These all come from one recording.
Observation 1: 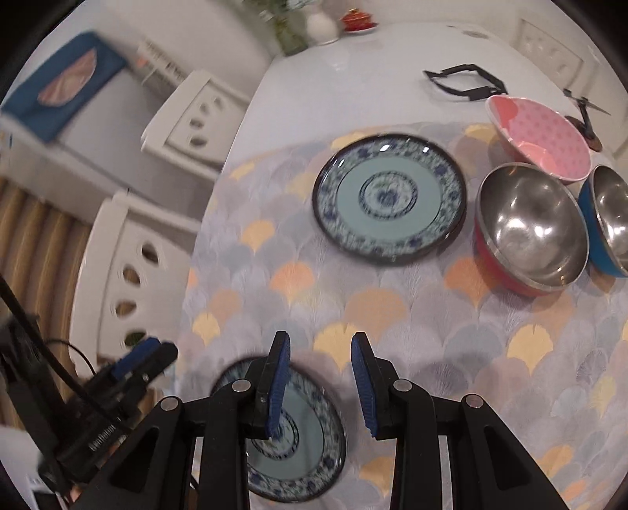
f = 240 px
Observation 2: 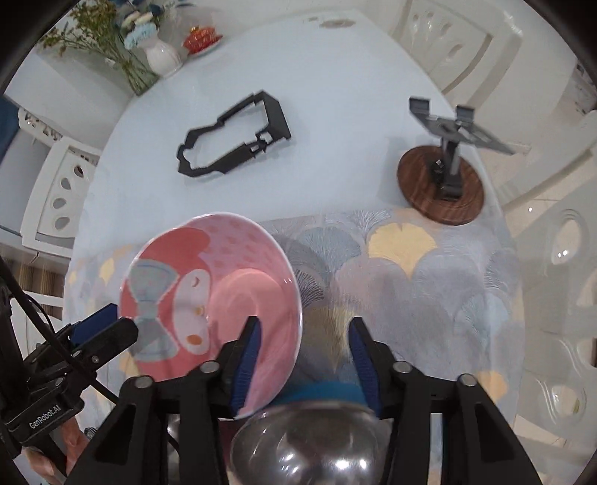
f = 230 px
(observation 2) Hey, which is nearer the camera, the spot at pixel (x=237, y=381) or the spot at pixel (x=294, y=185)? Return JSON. {"estimate": "spot at pixel (x=237, y=381)"}
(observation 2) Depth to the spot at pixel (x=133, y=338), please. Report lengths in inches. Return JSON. {"estimate_in": 4.5}
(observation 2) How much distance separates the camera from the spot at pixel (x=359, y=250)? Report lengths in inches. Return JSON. {"estimate_in": 6.6}
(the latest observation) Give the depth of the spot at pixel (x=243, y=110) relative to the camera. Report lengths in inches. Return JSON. {"estimate_in": 10.5}
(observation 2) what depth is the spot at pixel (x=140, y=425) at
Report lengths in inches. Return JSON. {"estimate_in": 1.7}
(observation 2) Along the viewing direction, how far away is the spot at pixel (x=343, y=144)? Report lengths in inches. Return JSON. {"estimate_in": 8.3}
